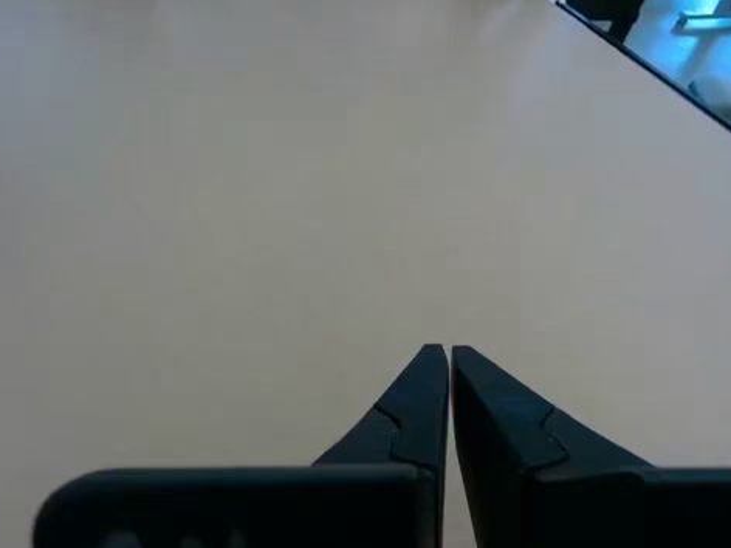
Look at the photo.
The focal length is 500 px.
The distance between the lens and the surface at (225, 98) is 10.8 inches.
The depth of the surface at (572, 454) is 2.3 inches.
The camera sees the surface at (274, 308) at a depth of 7.4 inches.
The surface at (129, 274) lies at roughly 7.5 inches from the camera.
